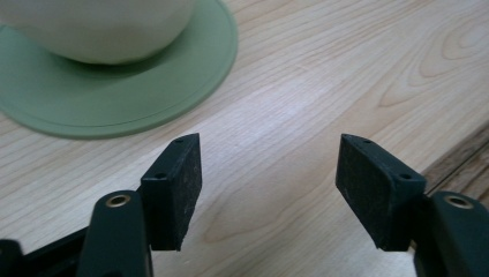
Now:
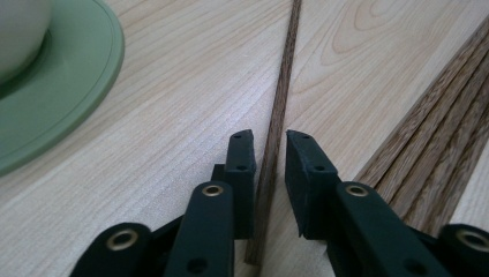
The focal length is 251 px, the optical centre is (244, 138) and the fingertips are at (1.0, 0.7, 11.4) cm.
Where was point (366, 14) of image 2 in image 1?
[454, 44]
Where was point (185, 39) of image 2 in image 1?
[288, 43]
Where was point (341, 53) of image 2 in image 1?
[428, 77]
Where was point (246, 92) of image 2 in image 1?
[341, 98]
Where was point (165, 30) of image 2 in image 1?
[272, 32]
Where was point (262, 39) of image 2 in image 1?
[355, 54]
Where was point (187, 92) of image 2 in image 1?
[290, 89]
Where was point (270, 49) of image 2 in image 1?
[362, 63]
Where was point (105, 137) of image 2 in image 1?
[224, 114]
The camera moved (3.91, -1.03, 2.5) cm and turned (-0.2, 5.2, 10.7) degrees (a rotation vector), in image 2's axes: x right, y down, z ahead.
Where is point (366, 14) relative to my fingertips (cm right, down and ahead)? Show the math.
In image 1: (454, 44)
Lens distortion: small
Corrected for the turn = (454, 44) rotated by (0.2, -5.2, -10.7) degrees = (399, 16)
Parallax in x = 399 − 366 = 33 px
Pixels from centre = 399 − 244 = 155 px
Depth = (focal length × move right − pixels from centre × move ahead) ÷ parallax = (251 × 3.91 − 155 × 2.5) ÷ 33 = (981.41 − 387.5) ÷ 33 = 593.91 ÷ 33 = 18.0 cm
Right of the camera = (x − centre x) × depth ÷ focal length = (366 − 244) × 18.0 ÷ 251 = 8.7 cm
Down from the camera = (y − centre y) × depth ÷ focal length = (14 − 138) × 18.0 ÷ 251 = -8.9 cm
Offset = (right, down, depth) − fingertips = (8.7, -8.9, 18.0) − (1.0, 0.7, 11.4) = (7.7, -9.6, 6.6) cm
Is that point where the fingertips would close? no
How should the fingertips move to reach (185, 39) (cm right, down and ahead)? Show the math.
In image 1: (288, 43)
Lens distortion: small
Corrected for the turn = (288, 43) rotated by (0.2, -5.2, -10.7) degrees = (247, 38)
Parallax in x = 247 − 185 = 62 px
Pixels from centre = 247 − 244 = 3 px
Depth = (focal length × move right − pixels from centre × move ahead) ÷ parallax = (251 × 3.91 − 3 × 2.5) ÷ 62 = (981.41 − 7.5) ÷ 62 = 973.91 ÷ 62 = 15.7 cm
Right of the camera = (x − centre x) × depth ÷ focal length = (185 − 244) × 15.7 ÷ 251 = -3.7 cm
Down from the camera = (y − centre y) × depth ÷ focal length = (39 − 138) × 15.7 ÷ 251 = -6.2 cm
Offset = (right, down, depth) − fingertips = (-3.7, -6.2, 15.7) − (1.0, 0.7, 11.4) = (-4.7, -6.9, 4.3) cm
Is that point where the fingertips would close? no
